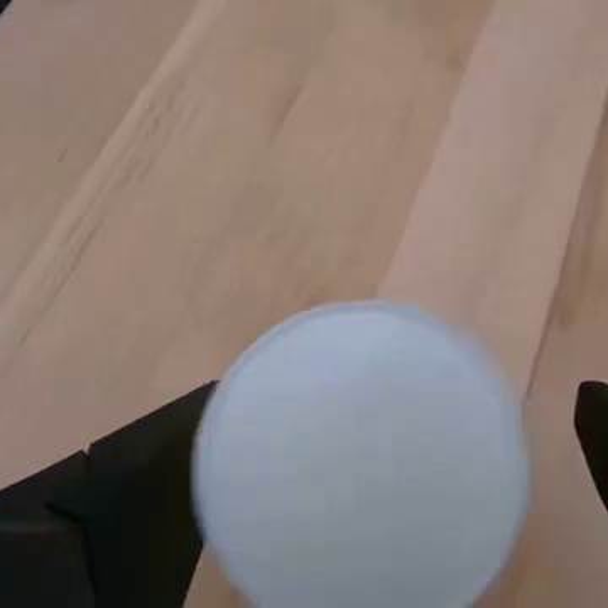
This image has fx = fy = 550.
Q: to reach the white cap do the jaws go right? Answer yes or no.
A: no
